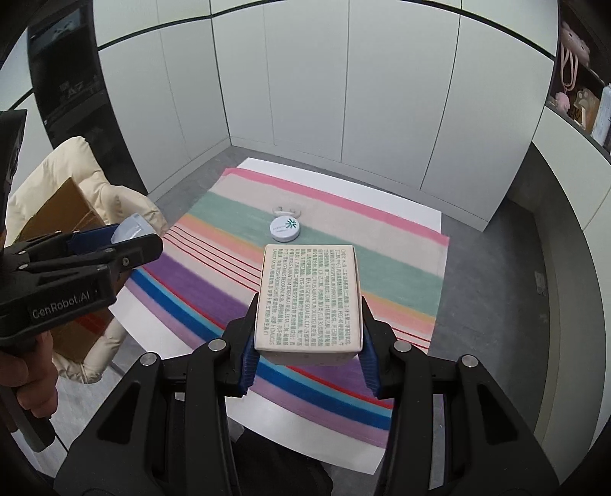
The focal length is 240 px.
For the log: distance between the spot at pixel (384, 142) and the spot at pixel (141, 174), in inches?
approximately 52.7 inches
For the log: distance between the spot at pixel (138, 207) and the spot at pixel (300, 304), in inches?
approximately 20.4 inches
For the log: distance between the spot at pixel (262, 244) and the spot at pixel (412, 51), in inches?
approximately 37.7 inches
